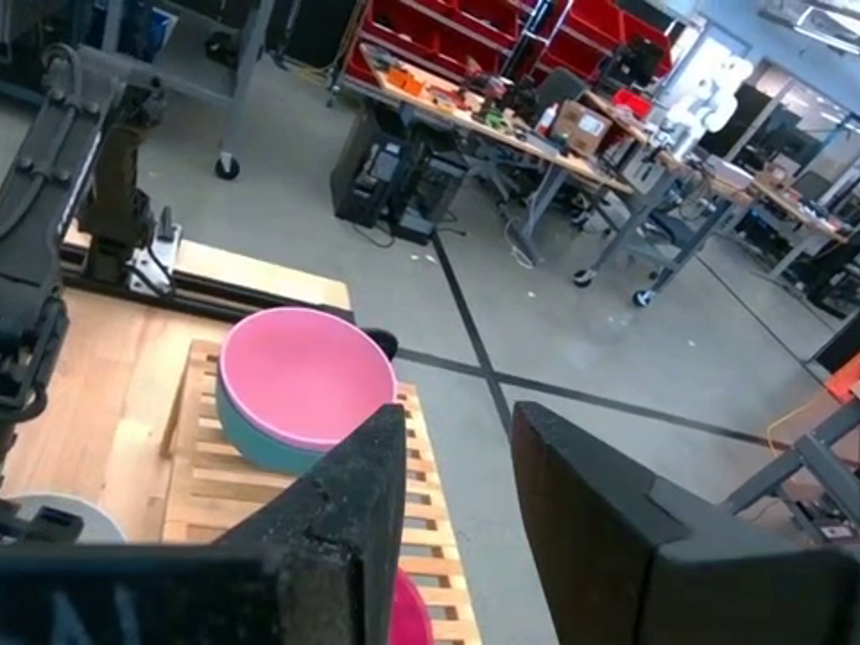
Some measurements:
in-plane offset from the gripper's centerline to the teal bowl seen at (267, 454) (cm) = 11.5 left, then 19.5 down
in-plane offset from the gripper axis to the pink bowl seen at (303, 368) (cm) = 10.1 left, then 16.7 down
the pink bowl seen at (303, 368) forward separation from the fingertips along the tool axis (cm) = 39.0
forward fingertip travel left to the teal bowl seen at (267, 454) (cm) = 29.1
